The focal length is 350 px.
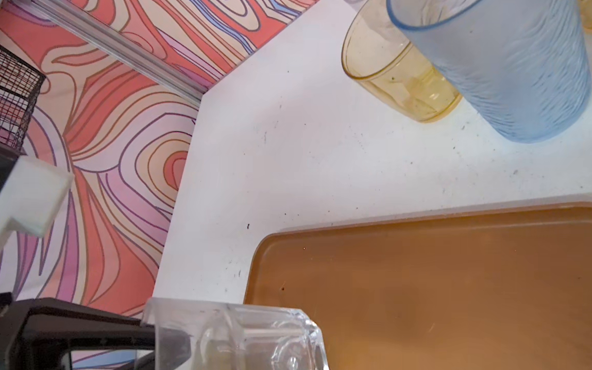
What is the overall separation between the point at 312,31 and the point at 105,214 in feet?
1.72

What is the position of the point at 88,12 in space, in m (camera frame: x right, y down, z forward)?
(-0.407, -0.320, 0.774)

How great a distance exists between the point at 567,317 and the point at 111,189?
30.76 inches

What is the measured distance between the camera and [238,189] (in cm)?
56.6

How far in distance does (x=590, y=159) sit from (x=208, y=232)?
520 mm

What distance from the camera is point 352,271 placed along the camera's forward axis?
1.063ft

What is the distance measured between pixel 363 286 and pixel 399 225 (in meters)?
0.06

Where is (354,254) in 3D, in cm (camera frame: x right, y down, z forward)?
(5.8, 6.5, 33.0)

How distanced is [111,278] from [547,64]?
770 mm

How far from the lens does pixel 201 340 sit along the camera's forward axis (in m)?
0.17

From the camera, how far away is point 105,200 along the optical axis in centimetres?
74.2

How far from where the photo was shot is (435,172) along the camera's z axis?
0.30m

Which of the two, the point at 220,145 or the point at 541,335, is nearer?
the point at 541,335

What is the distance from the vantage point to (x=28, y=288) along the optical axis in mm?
639

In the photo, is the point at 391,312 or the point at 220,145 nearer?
the point at 391,312

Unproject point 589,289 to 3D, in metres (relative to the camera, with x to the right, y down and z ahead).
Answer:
(0.173, 0.058, 0.182)

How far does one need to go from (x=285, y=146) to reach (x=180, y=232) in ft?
1.00

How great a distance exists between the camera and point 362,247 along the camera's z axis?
32.5cm

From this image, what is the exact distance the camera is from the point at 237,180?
1.907 ft

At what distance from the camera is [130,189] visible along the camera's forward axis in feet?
2.54

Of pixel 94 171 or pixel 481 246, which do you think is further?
pixel 94 171

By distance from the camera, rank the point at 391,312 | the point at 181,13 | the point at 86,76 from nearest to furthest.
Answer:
the point at 391,312 → the point at 181,13 → the point at 86,76

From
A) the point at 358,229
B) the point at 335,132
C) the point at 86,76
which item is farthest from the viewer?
the point at 86,76
